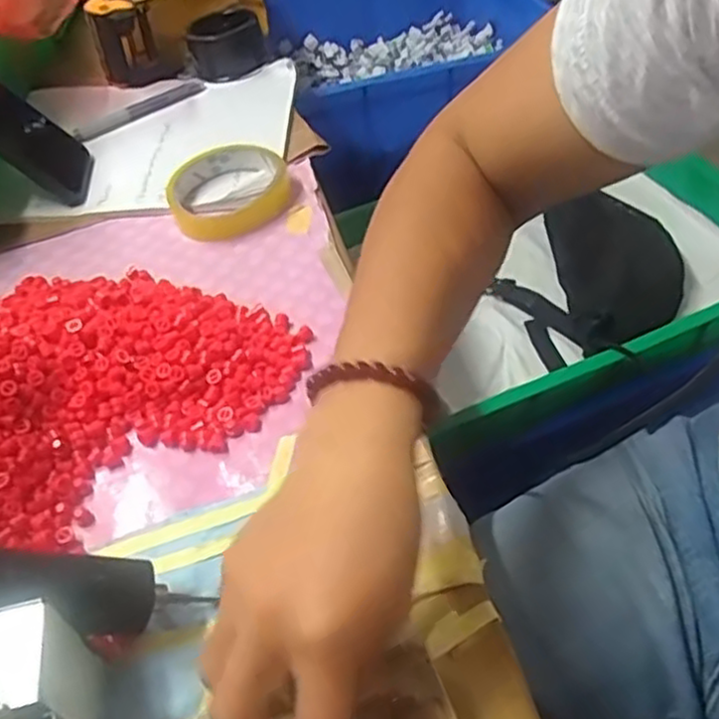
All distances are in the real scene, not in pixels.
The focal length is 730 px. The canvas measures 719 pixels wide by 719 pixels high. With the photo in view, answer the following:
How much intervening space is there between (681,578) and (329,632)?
0.821ft

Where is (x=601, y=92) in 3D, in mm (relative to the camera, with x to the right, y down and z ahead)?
(98, -108, 295)

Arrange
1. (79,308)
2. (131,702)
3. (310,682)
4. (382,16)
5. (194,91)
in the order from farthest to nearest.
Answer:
(382,16) → (194,91) → (79,308) → (131,702) → (310,682)

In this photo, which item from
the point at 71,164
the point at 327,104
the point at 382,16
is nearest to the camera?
the point at 71,164

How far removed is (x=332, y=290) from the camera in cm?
49.8

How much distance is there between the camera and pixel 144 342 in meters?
0.450

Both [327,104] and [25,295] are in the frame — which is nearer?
[25,295]

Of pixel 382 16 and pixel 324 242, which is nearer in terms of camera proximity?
pixel 324 242

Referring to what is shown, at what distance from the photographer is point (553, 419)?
2.537 feet

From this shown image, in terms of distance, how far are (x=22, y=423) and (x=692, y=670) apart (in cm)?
40.6

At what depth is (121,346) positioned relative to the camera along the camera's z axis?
445 mm

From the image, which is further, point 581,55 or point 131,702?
point 131,702

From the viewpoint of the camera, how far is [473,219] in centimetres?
35.3

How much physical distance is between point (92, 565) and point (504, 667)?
0.189 m

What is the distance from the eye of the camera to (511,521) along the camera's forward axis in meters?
0.443

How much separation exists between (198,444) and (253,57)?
461 millimetres

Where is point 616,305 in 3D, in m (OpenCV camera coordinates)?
(0.288, -0.061, 0.817)

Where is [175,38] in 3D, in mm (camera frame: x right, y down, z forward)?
(-191, -334, 755)

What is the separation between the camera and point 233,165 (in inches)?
23.56

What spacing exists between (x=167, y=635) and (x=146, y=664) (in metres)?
0.015

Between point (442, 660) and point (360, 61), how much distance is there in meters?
1.204

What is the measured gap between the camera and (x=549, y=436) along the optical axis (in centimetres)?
76.5

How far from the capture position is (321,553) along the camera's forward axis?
251 mm
